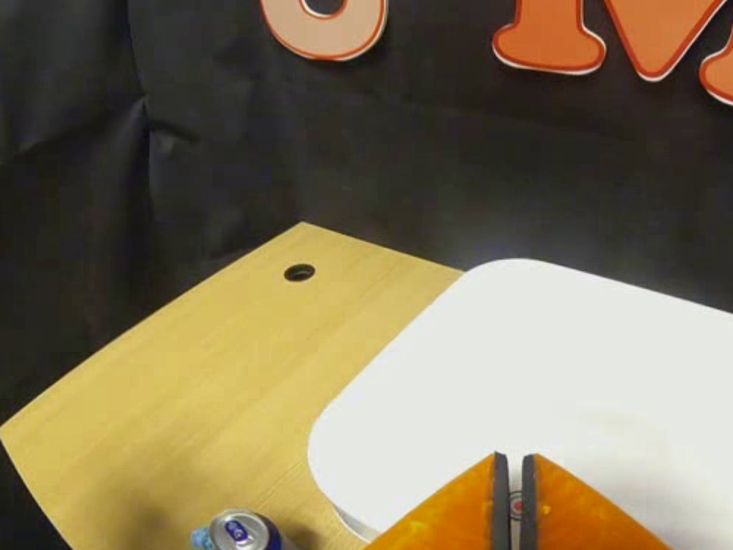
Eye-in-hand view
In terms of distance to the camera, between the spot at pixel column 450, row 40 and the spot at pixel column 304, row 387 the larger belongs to the spot at pixel column 304, row 387.
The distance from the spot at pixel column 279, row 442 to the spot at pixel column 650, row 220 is 481 mm.
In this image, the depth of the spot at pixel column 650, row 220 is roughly 405 mm.
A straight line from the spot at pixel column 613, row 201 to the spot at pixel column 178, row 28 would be 736 mm long.
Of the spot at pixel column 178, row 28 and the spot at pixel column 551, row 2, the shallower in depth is the spot at pixel column 551, row 2.
